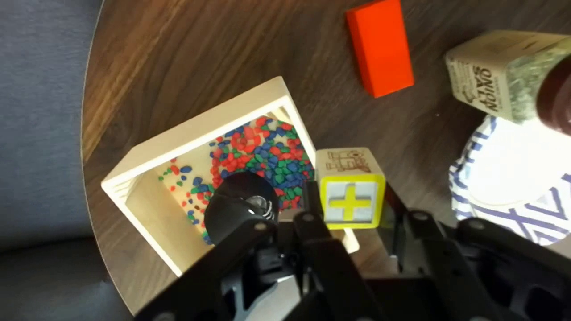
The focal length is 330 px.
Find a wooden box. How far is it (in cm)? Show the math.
Position in the image: (145, 185)
Endpoints: (135, 227), (295, 108)
Size in pixels = sqrt((295 - 135)^2 + (227 - 108)^2) = 199 px
True size ≈ 13.3 cm
Depth = focal length * true size / size in pixels = 330 * 13.3 / 199 = 22.1 cm
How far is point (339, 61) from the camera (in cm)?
24.5
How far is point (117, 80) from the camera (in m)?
0.24
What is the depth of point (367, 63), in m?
0.22
